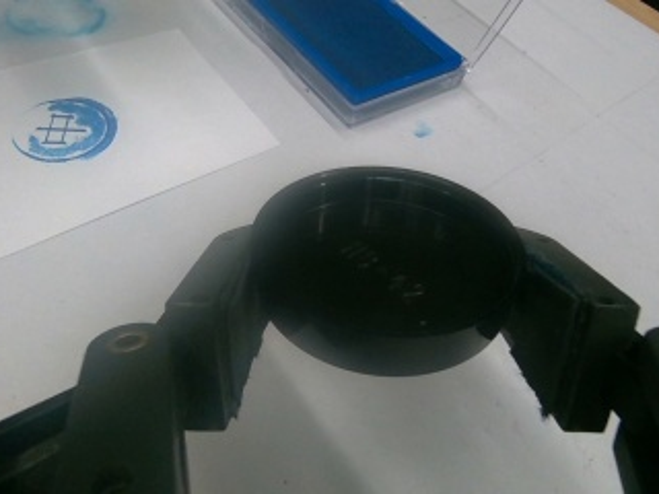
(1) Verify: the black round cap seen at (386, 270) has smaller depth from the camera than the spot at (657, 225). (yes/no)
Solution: Yes
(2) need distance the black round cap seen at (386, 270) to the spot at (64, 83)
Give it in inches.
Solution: 8.2 in
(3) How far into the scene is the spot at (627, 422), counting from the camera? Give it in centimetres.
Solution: 6.5 cm
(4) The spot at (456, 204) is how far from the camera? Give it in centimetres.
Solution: 9.1 cm
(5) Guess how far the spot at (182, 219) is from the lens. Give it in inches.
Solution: 7.3 in
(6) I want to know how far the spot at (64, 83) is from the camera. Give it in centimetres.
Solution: 21.9 cm
